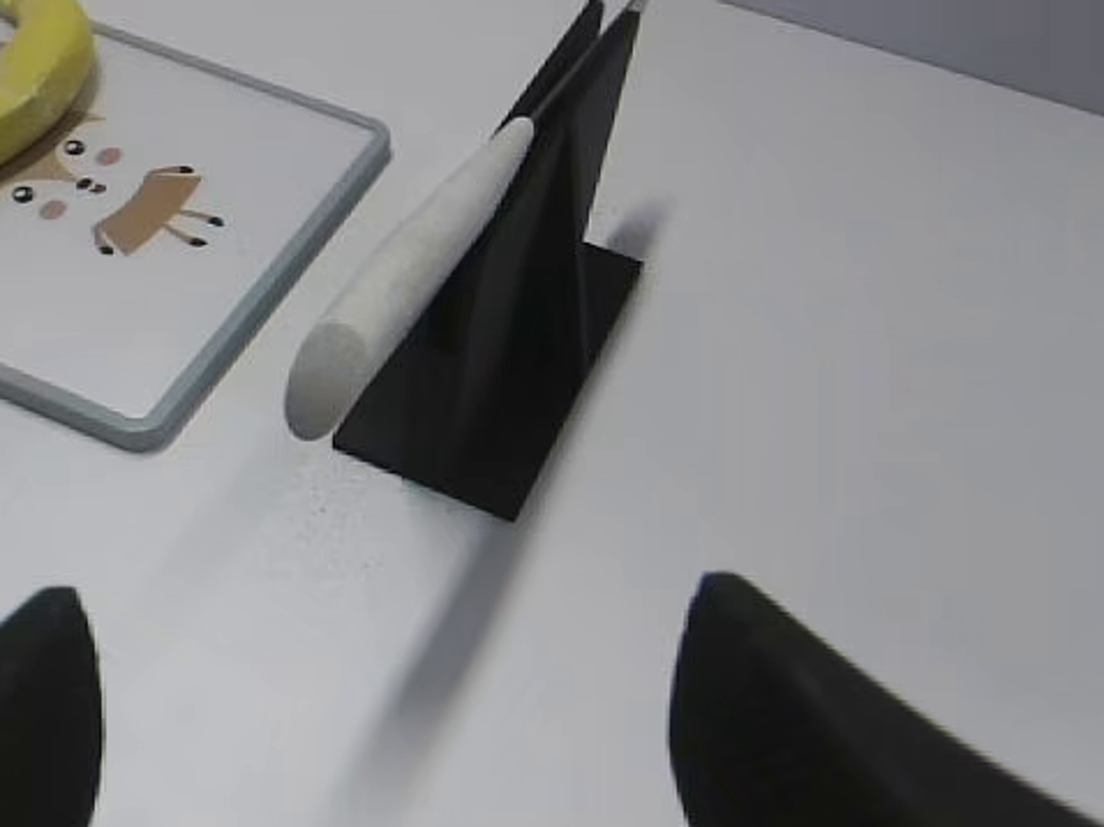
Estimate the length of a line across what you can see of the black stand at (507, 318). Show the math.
Physical span ≈ 16.5 cm
Endpoints: (423, 482), (616, 111)
Span in pixels = sqrt((616 - 423)^2 + (482 - 111)^2) = 418 px
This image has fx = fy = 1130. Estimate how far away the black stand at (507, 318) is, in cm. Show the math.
Distance from the camera = focal length * physical span / span in pixels = 1130 * 16.5 / 418 = 44.6 cm
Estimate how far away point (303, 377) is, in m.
0.274
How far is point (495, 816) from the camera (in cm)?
35.5
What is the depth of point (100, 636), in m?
0.383
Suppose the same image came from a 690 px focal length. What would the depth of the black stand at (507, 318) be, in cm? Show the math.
Distance from the camera = focal length * physical span / span in pixels = 690 * 16.5 / 418 = 27.2 cm
